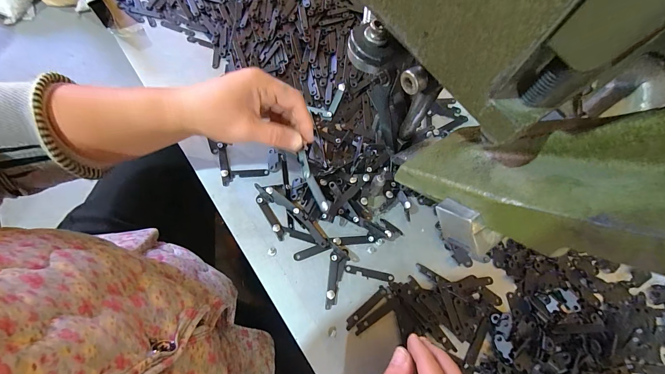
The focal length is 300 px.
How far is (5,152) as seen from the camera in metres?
0.254

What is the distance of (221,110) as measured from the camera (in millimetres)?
264

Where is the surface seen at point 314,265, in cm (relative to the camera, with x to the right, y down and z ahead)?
(-1.9, 8.2, 31.5)

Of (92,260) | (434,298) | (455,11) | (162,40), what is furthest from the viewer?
(162,40)

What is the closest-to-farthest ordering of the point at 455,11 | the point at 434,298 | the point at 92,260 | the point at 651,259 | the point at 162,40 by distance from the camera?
the point at 455,11
the point at 92,260
the point at 434,298
the point at 651,259
the point at 162,40

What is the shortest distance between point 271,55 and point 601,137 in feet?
1.261

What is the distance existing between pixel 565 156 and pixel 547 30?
0.057m

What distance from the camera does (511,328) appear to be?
0.298 meters

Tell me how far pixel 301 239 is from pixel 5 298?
21.6 centimetres

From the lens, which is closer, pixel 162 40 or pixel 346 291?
pixel 346 291

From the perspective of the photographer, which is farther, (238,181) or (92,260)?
(238,181)

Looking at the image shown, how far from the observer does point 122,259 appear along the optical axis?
26.7 centimetres

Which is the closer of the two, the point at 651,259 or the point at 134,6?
the point at 651,259

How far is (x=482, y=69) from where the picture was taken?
3.77 inches

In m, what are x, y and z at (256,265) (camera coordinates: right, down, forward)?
(-0.080, 0.082, 0.314)

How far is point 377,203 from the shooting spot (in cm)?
33.6

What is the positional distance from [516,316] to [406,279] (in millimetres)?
117

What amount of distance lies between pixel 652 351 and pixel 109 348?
48.8 cm

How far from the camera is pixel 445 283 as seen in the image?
12.34 inches

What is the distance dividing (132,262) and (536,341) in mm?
393

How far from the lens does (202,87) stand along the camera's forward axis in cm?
27.0

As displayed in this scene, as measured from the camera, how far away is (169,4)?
17.02 inches

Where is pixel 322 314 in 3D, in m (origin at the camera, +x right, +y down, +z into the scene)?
(-0.010, 0.127, 0.299)
